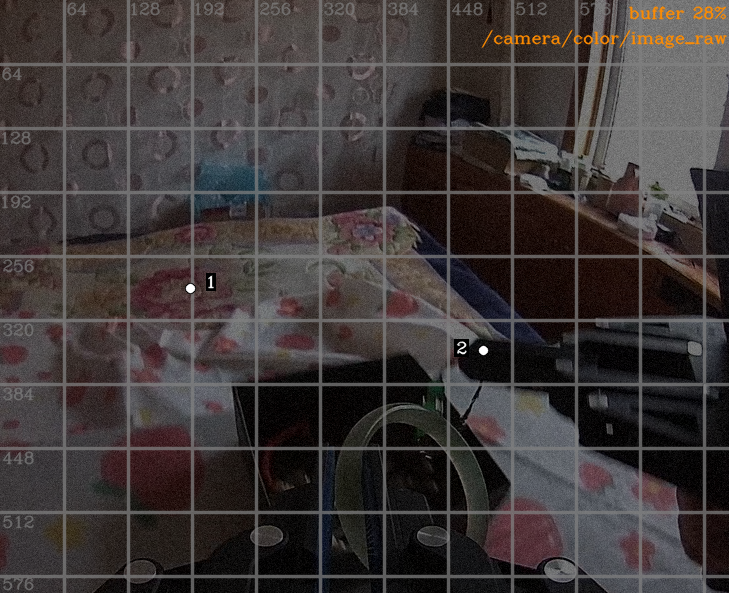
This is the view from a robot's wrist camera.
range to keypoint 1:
1.0m.
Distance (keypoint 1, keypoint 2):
1.0m.
